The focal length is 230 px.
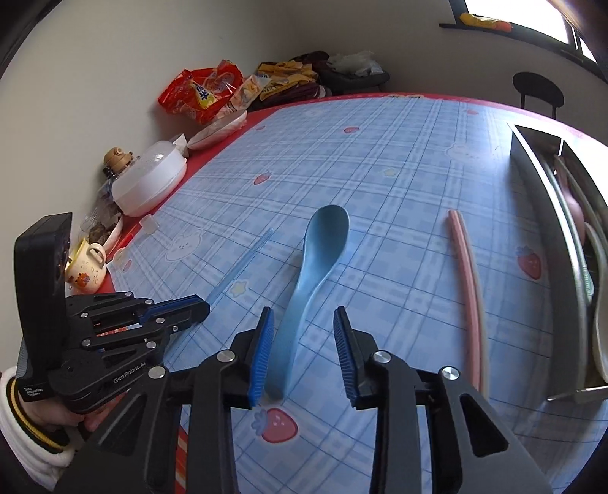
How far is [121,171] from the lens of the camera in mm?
492

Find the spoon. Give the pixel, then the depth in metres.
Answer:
[304, 289], 0.162 metres

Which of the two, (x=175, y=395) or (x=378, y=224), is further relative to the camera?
(x=378, y=224)

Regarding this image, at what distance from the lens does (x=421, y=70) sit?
2.441 ft

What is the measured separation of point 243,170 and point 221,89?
0.477 m

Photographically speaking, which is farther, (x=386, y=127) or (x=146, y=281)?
(x=386, y=127)

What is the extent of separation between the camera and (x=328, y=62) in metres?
0.810

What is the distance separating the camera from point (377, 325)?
0.137 meters

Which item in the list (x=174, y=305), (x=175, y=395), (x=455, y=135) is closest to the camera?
(x=175, y=395)

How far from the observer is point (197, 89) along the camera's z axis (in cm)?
53.6

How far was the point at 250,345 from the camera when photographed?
3.43 inches

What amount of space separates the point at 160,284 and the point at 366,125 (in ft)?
1.221

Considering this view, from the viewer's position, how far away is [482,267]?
0.129m

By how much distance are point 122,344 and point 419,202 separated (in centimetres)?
25.7

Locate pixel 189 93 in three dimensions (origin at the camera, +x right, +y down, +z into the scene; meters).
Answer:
(-0.352, -0.497, 0.540)

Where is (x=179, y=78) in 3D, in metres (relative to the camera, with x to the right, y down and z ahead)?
(-0.427, -0.606, 0.561)

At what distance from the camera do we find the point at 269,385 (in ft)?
0.425

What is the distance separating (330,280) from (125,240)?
0.446m
